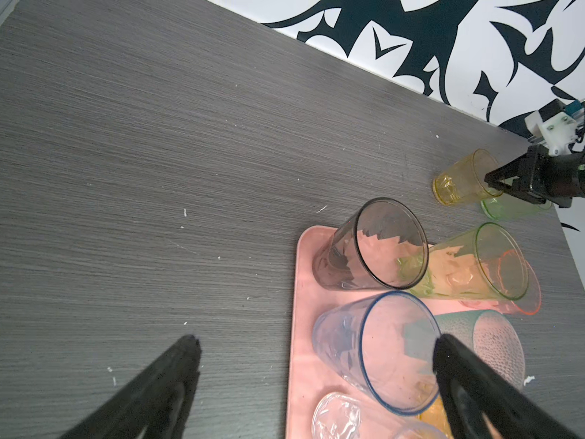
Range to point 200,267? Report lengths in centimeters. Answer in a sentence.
Looking through the camera, point 200,267 is about 30.3 centimeters away.

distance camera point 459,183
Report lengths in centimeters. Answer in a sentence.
Point 459,183 appears at a camera distance of 41.8 centimeters.

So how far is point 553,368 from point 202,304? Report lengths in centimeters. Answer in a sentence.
The 3D distance between point 553,368 and point 202,304 comes to 61.5 centimeters.

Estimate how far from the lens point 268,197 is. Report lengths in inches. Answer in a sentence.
From the viewpoint of this photo, point 268,197 is 14.0 inches away.

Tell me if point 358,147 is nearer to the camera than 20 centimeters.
No.

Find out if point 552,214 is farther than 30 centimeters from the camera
Yes.

